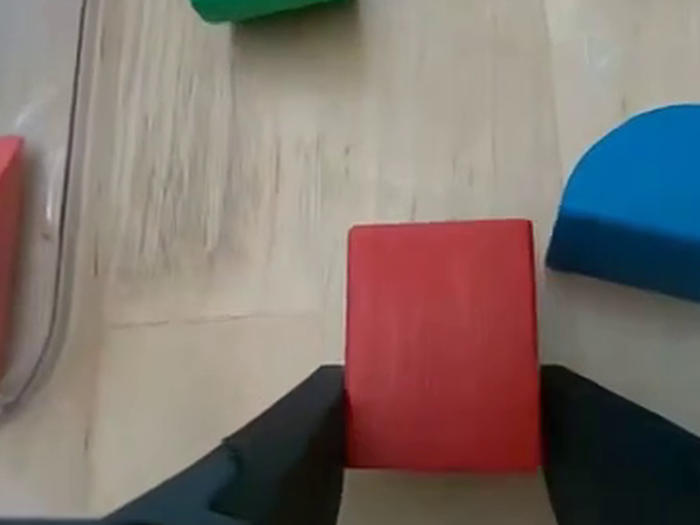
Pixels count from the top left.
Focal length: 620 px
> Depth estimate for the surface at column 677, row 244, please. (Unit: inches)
~3.2 inches
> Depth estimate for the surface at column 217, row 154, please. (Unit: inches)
~5.1 inches
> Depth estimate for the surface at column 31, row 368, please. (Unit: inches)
~5.0 inches
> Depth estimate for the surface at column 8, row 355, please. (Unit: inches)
~5.1 inches
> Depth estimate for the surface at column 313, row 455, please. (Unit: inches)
~3.0 inches
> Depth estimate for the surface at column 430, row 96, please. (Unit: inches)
~4.9 inches
